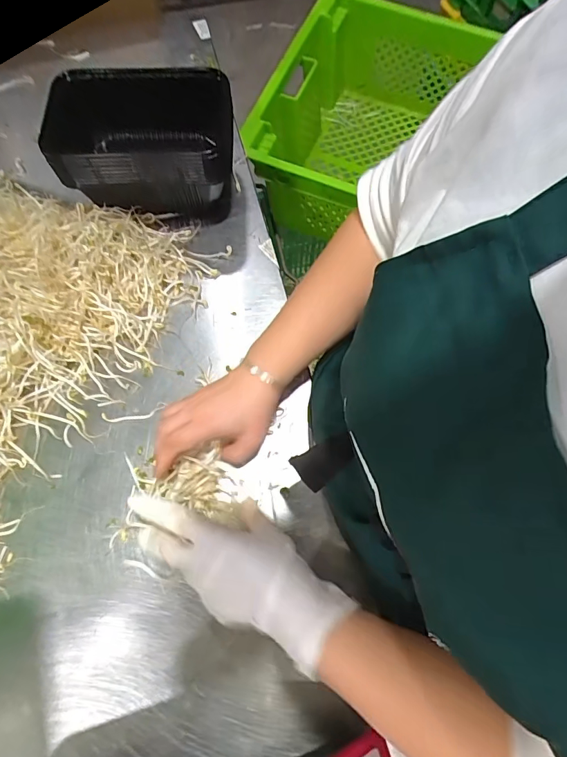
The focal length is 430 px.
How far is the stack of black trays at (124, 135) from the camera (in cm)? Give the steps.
Edge pixels: (38, 145), (233, 145)
Physical size ≈ 21.4 cm
Size in pixels = 233 - 38 = 195 px
Depth = focal length * physical size / size in pixels = 430 * 21.4 / 195 = 47.2 cm
